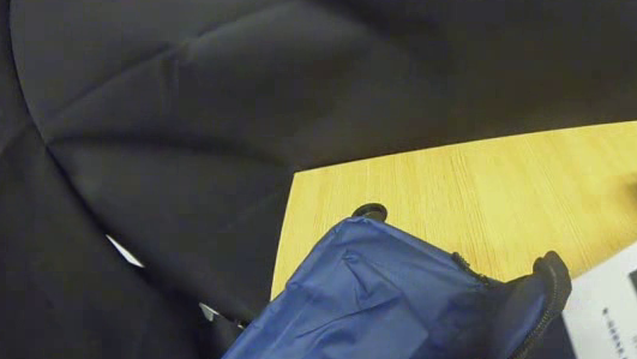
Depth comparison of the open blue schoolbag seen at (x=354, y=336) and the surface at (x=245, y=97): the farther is the surface at (x=245, y=97).
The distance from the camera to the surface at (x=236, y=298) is 95 cm.
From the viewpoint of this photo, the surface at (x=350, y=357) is 32 cm away.
